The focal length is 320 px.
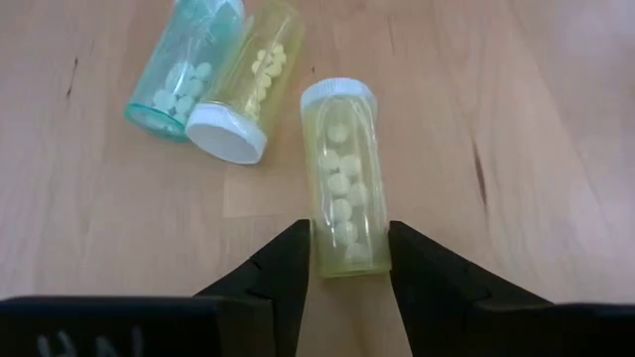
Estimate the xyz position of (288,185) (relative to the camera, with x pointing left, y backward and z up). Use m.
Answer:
(0.012, -0.121, -0.002)

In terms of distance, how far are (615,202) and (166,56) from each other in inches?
7.19

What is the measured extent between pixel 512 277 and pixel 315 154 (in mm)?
81

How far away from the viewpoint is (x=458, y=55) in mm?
152

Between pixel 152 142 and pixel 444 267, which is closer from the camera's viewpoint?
pixel 444 267

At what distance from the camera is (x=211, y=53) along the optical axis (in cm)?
12.7

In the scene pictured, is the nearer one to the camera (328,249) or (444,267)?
(444,267)

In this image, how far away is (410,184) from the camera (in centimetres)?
12.3

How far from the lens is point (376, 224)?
0.339 ft

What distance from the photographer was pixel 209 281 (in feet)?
0.348

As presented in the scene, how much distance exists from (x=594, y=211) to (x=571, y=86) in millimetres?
62

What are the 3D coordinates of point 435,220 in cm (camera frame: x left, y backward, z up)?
(-4.2, -11.8, -1.4)

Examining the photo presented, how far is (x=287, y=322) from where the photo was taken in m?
0.069

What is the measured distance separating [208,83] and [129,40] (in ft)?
0.189

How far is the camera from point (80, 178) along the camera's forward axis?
11.9 centimetres

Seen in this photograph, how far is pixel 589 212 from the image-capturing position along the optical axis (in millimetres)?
122

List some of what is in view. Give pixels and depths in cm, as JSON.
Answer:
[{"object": "teal bottle", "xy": [186, 61], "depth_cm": 12.1}]
